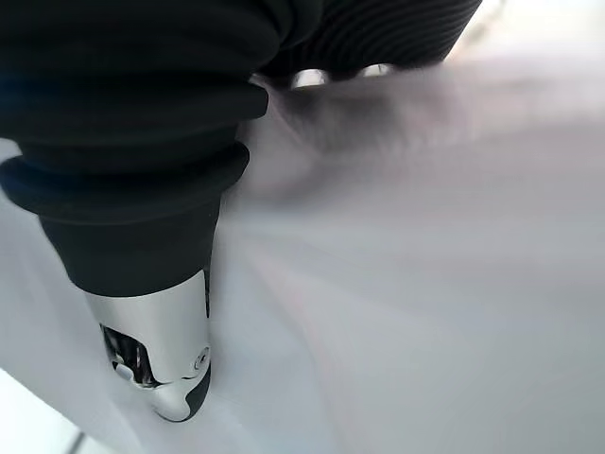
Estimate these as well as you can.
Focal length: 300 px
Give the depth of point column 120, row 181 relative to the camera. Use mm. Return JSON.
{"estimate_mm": 72}
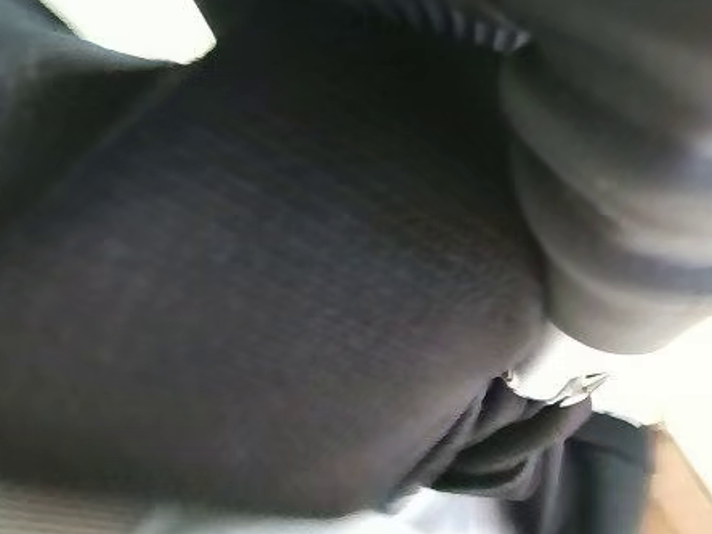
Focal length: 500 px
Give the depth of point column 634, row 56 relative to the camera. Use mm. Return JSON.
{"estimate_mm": 62}
